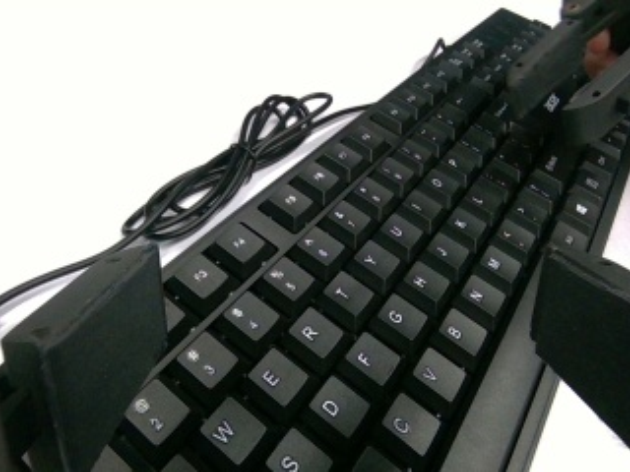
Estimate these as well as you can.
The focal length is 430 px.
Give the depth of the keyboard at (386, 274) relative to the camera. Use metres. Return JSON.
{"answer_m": 0.155}
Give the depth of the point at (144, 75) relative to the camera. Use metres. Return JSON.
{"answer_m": 0.250}
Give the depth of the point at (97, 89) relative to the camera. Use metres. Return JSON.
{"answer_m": 0.236}
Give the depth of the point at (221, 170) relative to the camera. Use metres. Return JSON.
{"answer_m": 0.198}
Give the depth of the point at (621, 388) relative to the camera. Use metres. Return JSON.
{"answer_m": 0.073}
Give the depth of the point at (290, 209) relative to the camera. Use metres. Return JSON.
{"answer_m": 0.166}
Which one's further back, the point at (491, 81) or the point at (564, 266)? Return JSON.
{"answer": "point at (491, 81)"}
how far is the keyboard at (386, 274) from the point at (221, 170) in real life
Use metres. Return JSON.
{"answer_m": 0.093}
